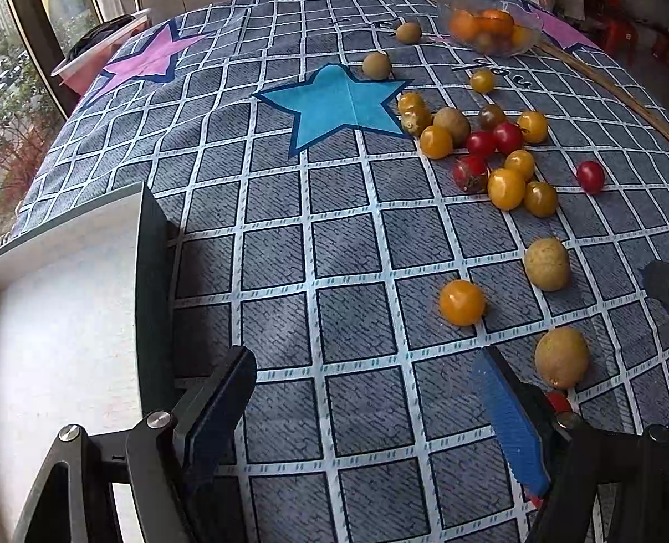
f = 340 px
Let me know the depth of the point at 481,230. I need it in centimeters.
17.9 centimeters
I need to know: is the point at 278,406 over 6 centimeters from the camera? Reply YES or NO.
YES
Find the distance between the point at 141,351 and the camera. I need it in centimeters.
12.5 centimeters
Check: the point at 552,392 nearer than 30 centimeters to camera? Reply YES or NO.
YES
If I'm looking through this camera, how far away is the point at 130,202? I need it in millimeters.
180 millimeters
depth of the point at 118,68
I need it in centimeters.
35.8 centimeters
